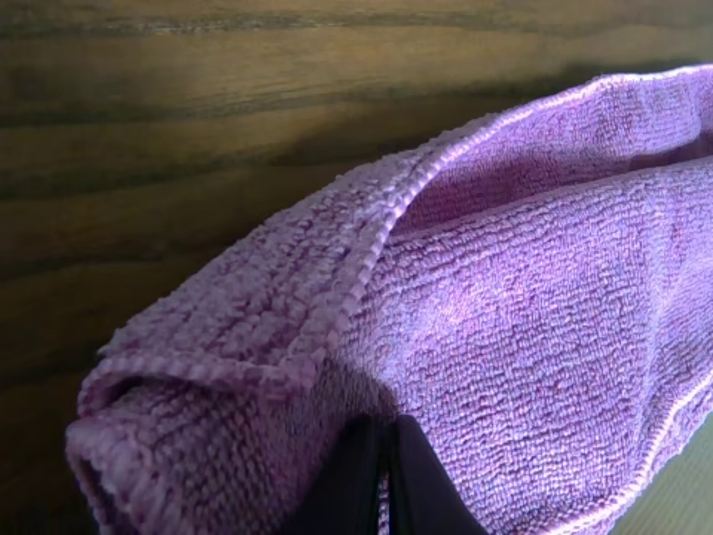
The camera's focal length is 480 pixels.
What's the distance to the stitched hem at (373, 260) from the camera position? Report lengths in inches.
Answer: about 3.2 inches
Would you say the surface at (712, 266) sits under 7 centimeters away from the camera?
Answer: nope
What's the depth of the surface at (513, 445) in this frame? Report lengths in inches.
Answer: about 4.2 inches
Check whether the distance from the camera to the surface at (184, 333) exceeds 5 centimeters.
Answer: yep
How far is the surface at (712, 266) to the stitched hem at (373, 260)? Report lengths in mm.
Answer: about 149 millimeters
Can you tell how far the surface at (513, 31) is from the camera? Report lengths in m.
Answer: about 0.136 meters
